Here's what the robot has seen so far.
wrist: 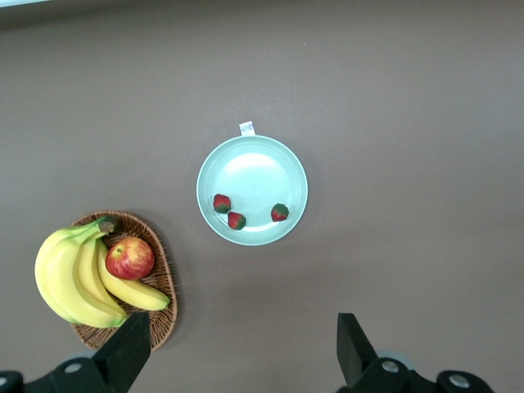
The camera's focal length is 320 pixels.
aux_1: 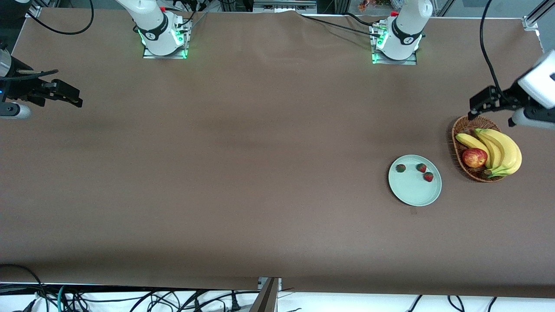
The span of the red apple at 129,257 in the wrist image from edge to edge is 7.6 centimetres.
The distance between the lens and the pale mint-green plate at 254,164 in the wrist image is 57.8 centimetres.
